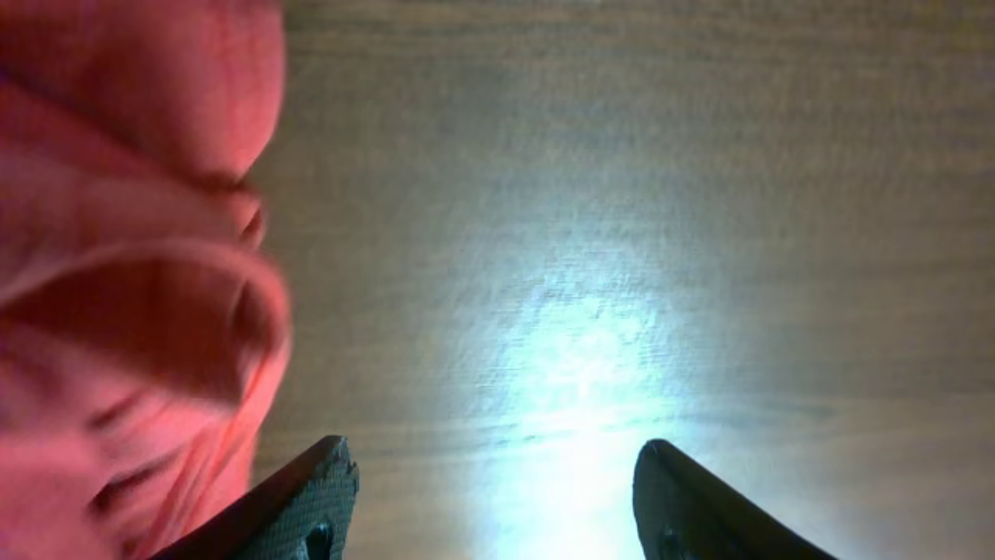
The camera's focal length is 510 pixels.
Operator question: is the fabric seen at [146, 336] to the gripper's left in this view? Yes.
Report the distance the fabric lies ahead of the fingertips along the gripper's heading. Only counting the approach direction, the fabric is forward of the fingertip plane by 3.7 cm.
Teleop check: in the wrist view, should I jog up or down to line up with the fabric, and how far? On the wrist cam picture, the fabric is away from where the fingers aim, vertically, by 0.5 cm up.
